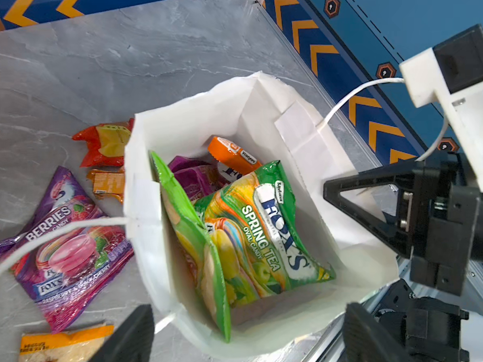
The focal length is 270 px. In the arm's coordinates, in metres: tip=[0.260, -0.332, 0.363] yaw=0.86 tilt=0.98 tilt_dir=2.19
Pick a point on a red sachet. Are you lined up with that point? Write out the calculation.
Red sachet: at (102, 141)
Going straight down, the gripper lands at: (163, 315)
Gap right in the image: about -0.124 m
Gap up in the image: about 0.223 m
Image right, in the arm's axes = (cos(yaw), sin(yaw)) = (cos(0.86), sin(0.86)) = (0.652, 0.758)
Image up, in the arm's axes = (-sin(yaw), cos(yaw)) = (-0.758, 0.652)
Move = gap right * image right + gap up * image up = -0.124 * (0.652, 0.758) + 0.223 * (-0.758, 0.652) = (-0.250, 0.051) m
Target = tip + move = (0.260, -0.332) + (-0.250, 0.051) = (0.010, -0.281) m
Distance to move = sqrt((-0.250)^2 + 0.051^2) = 0.255 m
Lined up (within 0.02 m)? 0.255 >= 0.02, so no
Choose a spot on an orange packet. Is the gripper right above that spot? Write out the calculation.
Orange packet: at (230, 151)
Going straight down, the gripper lands at: (163, 315)
Gap right in the image: about 0.034 m
Gap up in the image: about 0.148 m
Image right, in the arm's axes = (cos(yaw), sin(yaw)) = (cos(0.86), sin(0.86)) = (0.652, 0.758)
Image up, in the arm's axes = (-sin(yaw), cos(yaw)) = (-0.758, 0.652)
Move = gap right * image right + gap up * image up = 0.034 * (0.652, 0.758) + 0.148 * (-0.758, 0.652) = (-0.090, 0.122) m
Target = tip + move = (0.260, -0.332) + (-0.090, 0.122) = (0.170, -0.210) m
Distance to move = sqrt((-0.090)^2 + 0.122^2) = 0.152 m
Lined up (within 0.02 m)? 0.152 >= 0.02, so no
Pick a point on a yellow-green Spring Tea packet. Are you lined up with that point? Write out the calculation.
Yellow-green Spring Tea packet: at (262, 229)
Going straight down, the gripper lands at: (163, 315)
Gap right in the image: about 0.067 m
Gap up in the image: about 0.071 m
Image right, in the arm's axes = (cos(yaw), sin(yaw)) = (cos(0.86), sin(0.86)) = (0.652, 0.758)
Image up, in the arm's axes = (-sin(yaw), cos(yaw)) = (-0.758, 0.652)
Move = gap right * image right + gap up * image up = 0.067 * (0.652, 0.758) + 0.071 * (-0.758, 0.652) = (-0.010, 0.097) m
Target = tip + move = (0.260, -0.332) + (-0.010, 0.097) = (0.250, -0.235) m
Distance to move = sqrt((-0.010)^2 + 0.097^2) = 0.098 m
Lined up (within 0.02 m)? 0.098 >= 0.02, so no
